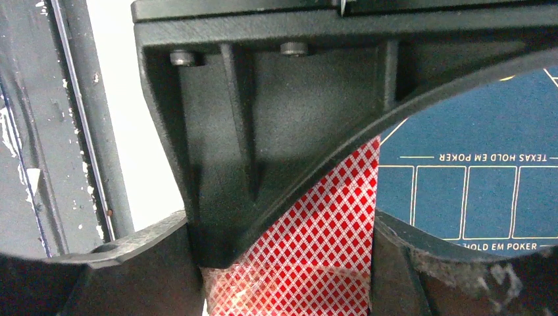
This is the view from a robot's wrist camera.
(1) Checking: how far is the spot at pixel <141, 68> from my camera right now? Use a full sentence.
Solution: The range from the camera to the spot at pixel <141, 68> is 7.0 centimeters.
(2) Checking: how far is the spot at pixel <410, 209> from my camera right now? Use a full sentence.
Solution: The range from the camera to the spot at pixel <410, 209> is 33.0 centimeters.
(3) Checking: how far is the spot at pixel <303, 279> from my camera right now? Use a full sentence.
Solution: The range from the camera to the spot at pixel <303, 279> is 10.0 centimeters.
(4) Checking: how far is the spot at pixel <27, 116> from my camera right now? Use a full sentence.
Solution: The range from the camera to the spot at pixel <27, 116> is 29.6 centimeters.
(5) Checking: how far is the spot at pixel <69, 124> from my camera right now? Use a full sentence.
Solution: The range from the camera to the spot at pixel <69, 124> is 30.0 centimeters.
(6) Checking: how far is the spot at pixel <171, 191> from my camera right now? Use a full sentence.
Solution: The range from the camera to the spot at pixel <171, 191> is 31.7 centimeters.
